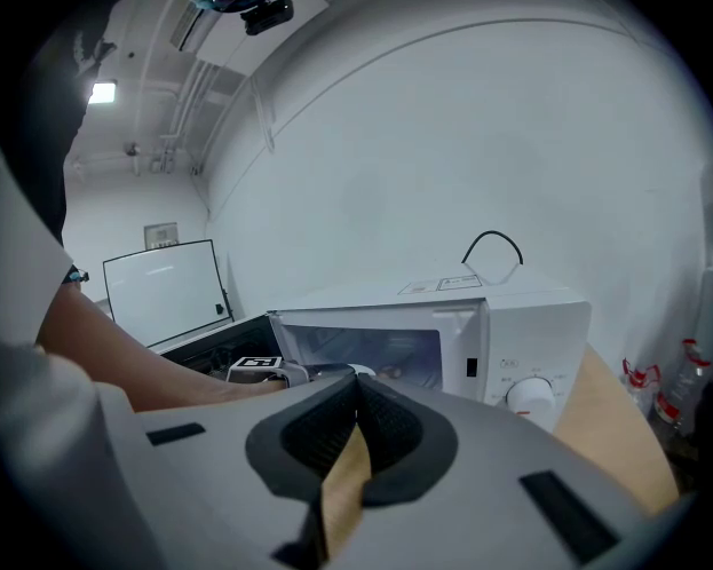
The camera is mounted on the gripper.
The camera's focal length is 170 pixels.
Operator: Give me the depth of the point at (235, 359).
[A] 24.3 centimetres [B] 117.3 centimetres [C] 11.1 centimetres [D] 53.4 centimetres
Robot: A
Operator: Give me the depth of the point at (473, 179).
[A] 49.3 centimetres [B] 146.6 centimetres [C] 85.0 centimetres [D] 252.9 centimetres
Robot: A
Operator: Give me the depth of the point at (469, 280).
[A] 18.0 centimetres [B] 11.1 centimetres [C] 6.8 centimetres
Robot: A
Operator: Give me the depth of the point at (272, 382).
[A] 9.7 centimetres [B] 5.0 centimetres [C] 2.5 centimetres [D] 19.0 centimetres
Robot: D
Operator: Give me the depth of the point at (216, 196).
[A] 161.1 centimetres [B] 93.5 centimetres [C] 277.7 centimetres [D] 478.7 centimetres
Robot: A
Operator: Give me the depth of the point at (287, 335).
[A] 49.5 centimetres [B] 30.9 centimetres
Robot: B
